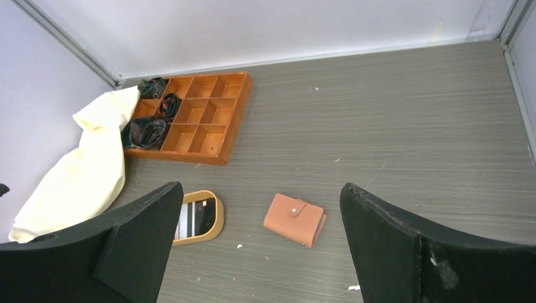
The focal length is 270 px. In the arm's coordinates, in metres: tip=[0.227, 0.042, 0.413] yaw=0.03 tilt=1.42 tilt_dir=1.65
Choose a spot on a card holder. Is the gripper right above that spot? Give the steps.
Card holder: pixel (294, 219)
Where the gripper would land: (334, 277)
Offset right in the picture: about -0.061 m
Offset up in the picture: about 0.105 m
Picture right, in the arm's axes = (cos(yaw), sin(yaw)) = (cos(0.03), sin(0.03)) = (1.000, 0.030)
Picture up, in the arm's axes = (-sin(yaw), cos(yaw)) = (-0.030, 1.000)
Move = offset right * picture right + offset up * picture up = -0.061 * (1.000, 0.030) + 0.105 * (-0.030, 1.000) = (-0.064, 0.103) m
Target = tip + move = (0.227, 0.042) + (-0.064, 0.103) = (0.163, 0.145) m
Length of the move = sqrt((-0.064)^2 + 0.103^2) = 0.121 m
Lined up (within 0.02 m)? 0.121 >= 0.02, so no
